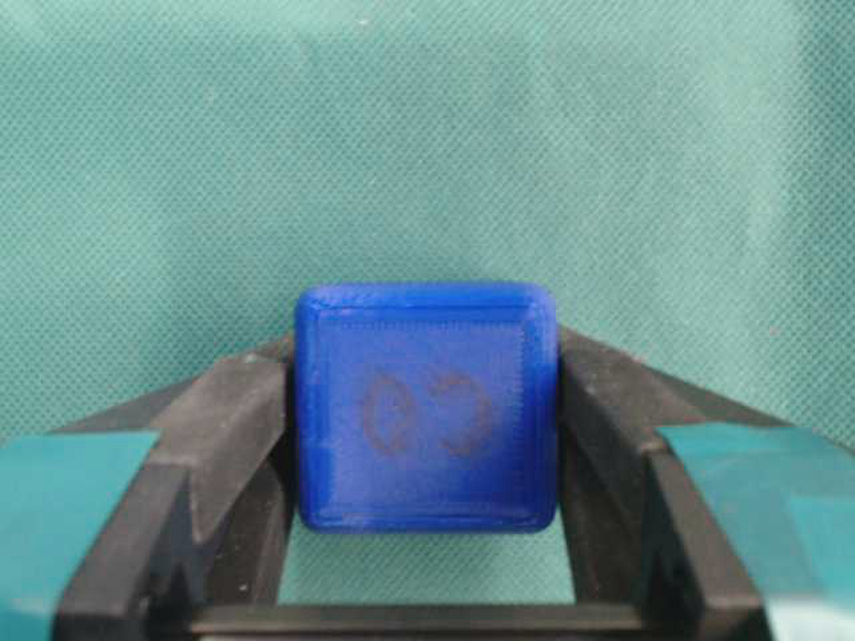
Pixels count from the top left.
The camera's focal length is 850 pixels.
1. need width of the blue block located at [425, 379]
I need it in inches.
Around 1.6 in, I'd say.
